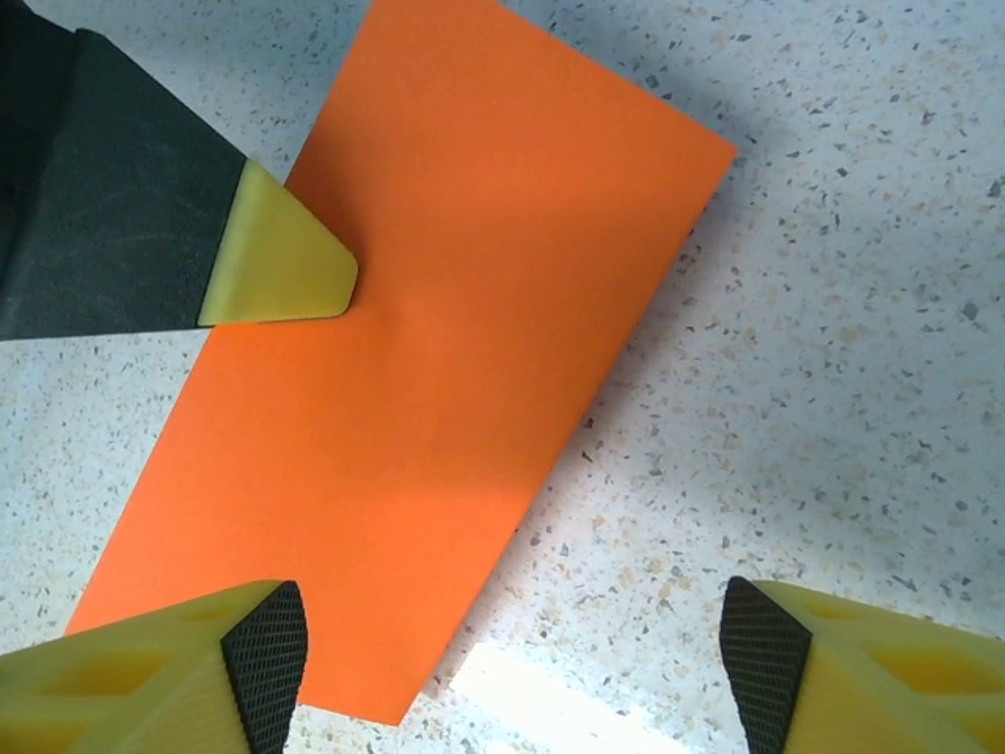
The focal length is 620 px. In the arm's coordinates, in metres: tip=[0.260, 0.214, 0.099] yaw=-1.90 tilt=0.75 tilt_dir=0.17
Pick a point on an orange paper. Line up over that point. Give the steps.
Orange paper: pixel (361, 456)
Spot straight below the gripper: (644, 556)
Error right in the picture ≈ -0.063 m
Error up in the picture ≈ 0.028 m
Picture right, in the arm's axes = (cos(yaw), sin(yaw)) = (cos(-1.90), sin(-1.90)) = (-0.323, -0.946)
Picture up, in the arm's axes = (-sin(yaw), cos(yaw)) = (0.946, -0.323)
Move = error right × picture right + error up × picture up = -0.063 × (-0.323, -0.946) + 0.028 × (0.946, -0.323) = (0.047, 0.051) m
Goal = tip + move = (0.260, 0.214) + (0.047, 0.051) = (0.307, 0.265) m
Length of the move = √(0.047² + 0.051²) = 0.069 m
Lined up to begin with (within 0.02 m)? 0.069 ≥ 0.02, so no
